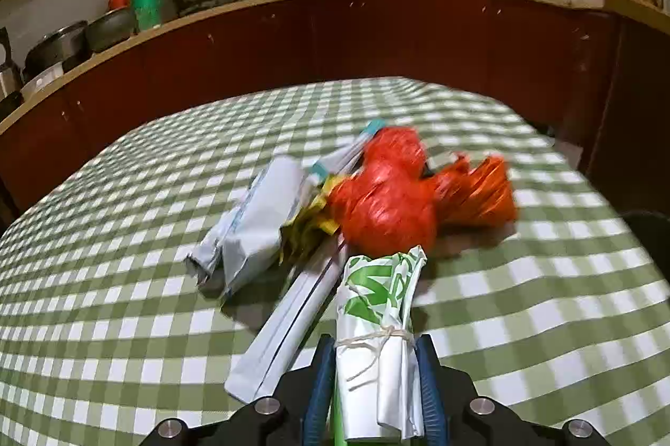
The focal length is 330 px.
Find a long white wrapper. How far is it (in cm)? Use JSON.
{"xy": [377, 377], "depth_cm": 10.1}
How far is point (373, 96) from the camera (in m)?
0.394
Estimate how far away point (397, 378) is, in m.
0.100
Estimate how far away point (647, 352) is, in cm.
12.2
